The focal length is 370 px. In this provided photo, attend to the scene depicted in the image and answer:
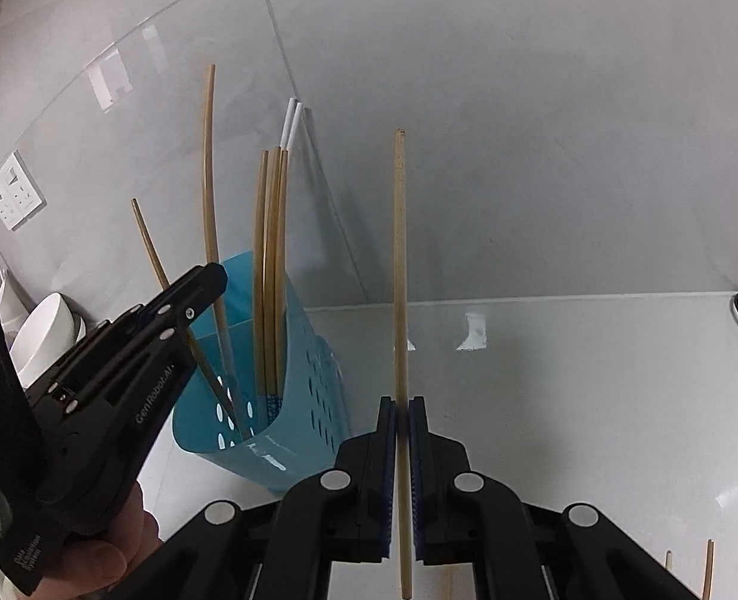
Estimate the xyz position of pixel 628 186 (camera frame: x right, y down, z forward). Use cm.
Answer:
(20.3, -9.5, 22.9)

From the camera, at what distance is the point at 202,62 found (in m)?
0.210

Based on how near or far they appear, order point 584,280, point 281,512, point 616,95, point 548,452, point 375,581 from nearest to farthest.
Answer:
point 281,512 < point 616,95 < point 375,581 < point 548,452 < point 584,280

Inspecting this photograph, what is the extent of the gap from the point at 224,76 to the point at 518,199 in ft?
0.805

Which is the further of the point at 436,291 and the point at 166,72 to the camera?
the point at 436,291

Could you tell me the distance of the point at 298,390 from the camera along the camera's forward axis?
0.204m

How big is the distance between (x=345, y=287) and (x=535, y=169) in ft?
0.705

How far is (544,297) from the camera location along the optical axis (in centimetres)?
33.8

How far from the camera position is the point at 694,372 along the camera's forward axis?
9.38 inches

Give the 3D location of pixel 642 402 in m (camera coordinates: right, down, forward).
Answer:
(0.233, 0.086, 0.242)

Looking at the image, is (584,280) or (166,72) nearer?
(166,72)

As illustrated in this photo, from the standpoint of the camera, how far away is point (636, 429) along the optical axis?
0.753 ft

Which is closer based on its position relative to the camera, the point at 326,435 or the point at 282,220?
the point at 282,220

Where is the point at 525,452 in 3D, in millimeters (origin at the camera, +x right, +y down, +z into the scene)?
(120, 119, 249)

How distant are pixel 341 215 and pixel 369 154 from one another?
64 mm

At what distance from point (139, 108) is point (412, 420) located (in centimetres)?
32.2

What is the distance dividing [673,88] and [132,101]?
42.2cm

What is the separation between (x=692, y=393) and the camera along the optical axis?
22.7cm

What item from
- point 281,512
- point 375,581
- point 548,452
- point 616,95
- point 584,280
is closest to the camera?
point 281,512

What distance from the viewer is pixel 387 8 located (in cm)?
17.4

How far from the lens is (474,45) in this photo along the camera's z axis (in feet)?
0.603

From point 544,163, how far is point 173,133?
0.984 feet

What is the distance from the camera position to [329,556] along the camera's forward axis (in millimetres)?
65
